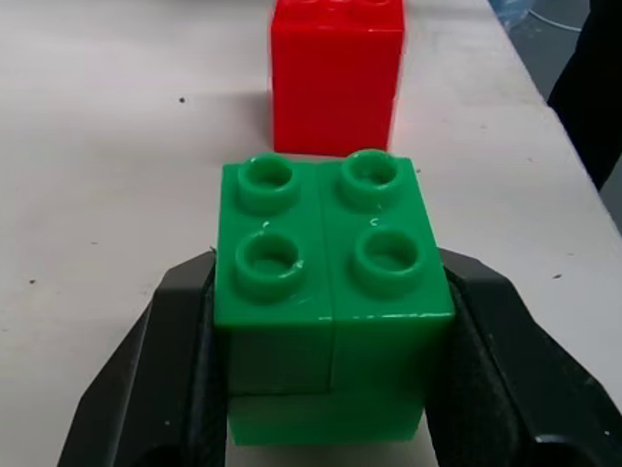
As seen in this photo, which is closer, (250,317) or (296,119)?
(250,317)

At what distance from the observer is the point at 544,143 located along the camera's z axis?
15.7cm

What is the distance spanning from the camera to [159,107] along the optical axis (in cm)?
16.0

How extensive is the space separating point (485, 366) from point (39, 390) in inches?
3.12

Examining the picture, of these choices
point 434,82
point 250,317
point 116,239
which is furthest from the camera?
point 434,82

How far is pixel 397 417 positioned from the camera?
0.302ft

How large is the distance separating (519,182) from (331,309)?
91mm

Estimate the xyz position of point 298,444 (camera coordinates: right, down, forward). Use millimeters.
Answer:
(-2, 34, 90)

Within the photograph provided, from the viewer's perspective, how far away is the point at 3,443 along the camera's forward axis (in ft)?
0.306

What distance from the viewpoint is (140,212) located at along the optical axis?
0.132m

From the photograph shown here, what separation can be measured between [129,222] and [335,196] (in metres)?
0.063

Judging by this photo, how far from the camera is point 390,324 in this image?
7.4 cm

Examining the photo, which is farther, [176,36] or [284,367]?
[176,36]

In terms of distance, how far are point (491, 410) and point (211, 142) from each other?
108 mm

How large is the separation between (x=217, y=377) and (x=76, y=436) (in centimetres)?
2.0

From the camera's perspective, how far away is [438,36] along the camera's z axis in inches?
7.65

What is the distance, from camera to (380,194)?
0.085 meters

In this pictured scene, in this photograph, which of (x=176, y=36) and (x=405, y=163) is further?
(x=176, y=36)

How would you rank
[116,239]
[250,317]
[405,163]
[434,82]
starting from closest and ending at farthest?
1. [250,317]
2. [405,163]
3. [116,239]
4. [434,82]

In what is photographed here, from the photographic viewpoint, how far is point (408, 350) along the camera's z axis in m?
0.078

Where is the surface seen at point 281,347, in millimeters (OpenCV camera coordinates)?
(-4, 15, 75)

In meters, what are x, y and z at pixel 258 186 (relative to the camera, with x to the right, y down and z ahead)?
(-0.008, -0.007, 0.085)
